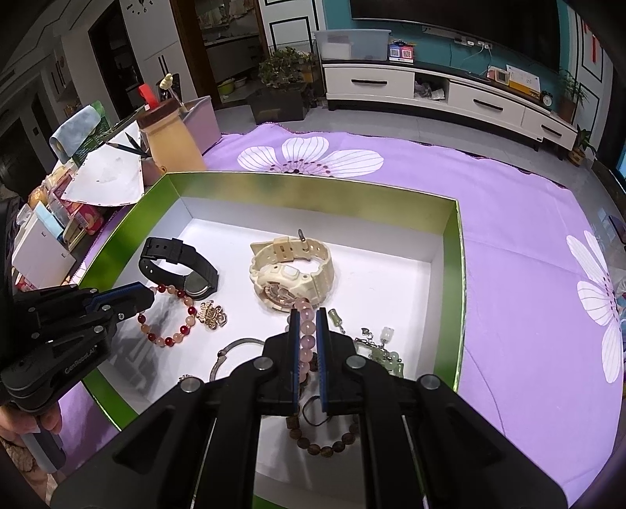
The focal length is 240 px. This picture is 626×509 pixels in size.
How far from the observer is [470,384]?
12.8cm

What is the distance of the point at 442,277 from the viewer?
0.474ft

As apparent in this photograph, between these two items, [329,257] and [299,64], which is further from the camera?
[299,64]

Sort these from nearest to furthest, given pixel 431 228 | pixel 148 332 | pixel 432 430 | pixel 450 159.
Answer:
1. pixel 432 430
2. pixel 431 228
3. pixel 148 332
4. pixel 450 159

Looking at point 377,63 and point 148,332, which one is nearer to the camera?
point 148,332

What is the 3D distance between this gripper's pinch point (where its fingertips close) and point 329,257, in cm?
5.8

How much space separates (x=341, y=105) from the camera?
4.882 ft

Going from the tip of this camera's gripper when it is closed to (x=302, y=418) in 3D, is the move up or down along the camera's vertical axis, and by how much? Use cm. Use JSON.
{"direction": "down", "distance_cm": 7.2}

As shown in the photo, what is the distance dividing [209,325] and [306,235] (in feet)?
0.39

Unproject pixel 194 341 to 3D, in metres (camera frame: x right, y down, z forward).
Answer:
(-0.098, 0.074, 0.178)

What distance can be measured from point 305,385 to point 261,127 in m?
0.41

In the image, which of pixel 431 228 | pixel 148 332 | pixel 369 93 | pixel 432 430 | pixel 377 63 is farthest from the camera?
pixel 369 93

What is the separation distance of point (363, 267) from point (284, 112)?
1.62 meters

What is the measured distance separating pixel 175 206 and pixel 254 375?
0.24 metres

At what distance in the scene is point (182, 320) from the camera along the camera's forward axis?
19.1cm

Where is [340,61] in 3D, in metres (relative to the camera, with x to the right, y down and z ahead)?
(0.206, -1.268, 1.197)

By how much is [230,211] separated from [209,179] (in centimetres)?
4.1

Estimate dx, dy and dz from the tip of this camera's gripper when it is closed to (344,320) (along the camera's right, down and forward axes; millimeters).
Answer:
(25, 13, 46)

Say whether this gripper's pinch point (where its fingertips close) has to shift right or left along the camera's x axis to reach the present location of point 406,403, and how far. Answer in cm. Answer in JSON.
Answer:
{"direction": "right", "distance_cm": 3.0}

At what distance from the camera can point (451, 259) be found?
0.13 metres

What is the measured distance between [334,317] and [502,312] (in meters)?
0.15

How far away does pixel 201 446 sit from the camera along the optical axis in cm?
4.8

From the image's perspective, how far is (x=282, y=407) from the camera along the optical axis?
0.206 feet

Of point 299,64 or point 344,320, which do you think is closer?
point 344,320

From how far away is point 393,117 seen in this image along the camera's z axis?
4.511 feet

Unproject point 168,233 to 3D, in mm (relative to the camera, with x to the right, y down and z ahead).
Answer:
(-162, -24, 243)

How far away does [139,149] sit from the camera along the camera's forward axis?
0.939 ft
